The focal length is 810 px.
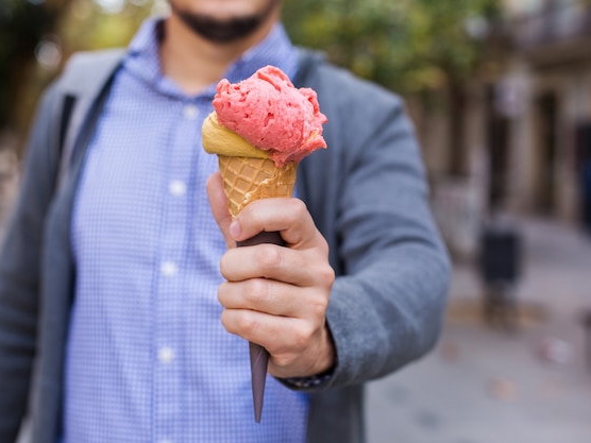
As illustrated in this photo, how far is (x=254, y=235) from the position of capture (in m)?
1.25

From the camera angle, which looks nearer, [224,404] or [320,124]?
[320,124]

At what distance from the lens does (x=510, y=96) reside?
1798 cm

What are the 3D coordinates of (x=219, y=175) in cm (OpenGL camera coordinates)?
(-13, 8, -140)

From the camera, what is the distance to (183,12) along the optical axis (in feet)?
6.26

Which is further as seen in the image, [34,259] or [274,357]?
[34,259]

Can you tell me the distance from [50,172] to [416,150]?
0.95m

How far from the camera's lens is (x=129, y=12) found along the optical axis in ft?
57.9

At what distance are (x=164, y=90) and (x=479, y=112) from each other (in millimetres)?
28208

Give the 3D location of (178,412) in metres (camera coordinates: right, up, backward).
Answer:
(-0.26, -0.42, -1.77)

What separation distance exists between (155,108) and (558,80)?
24597 mm

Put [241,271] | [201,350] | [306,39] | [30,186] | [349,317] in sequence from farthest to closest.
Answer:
[306,39] > [30,186] > [201,350] > [349,317] > [241,271]

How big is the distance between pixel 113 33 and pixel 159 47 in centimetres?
3429

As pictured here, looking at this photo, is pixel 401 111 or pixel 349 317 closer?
pixel 349 317

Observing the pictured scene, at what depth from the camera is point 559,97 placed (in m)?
25.0

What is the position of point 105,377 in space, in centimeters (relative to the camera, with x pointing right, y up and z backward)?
(-43, -36, -186)

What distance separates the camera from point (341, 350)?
4.74 ft

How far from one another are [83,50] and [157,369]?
27306mm

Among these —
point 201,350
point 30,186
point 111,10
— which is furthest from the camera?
point 111,10

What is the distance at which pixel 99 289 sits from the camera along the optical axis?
1.89m

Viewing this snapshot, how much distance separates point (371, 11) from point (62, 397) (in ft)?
26.8

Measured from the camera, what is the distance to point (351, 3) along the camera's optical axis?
972 cm

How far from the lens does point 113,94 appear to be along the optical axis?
6.89 feet
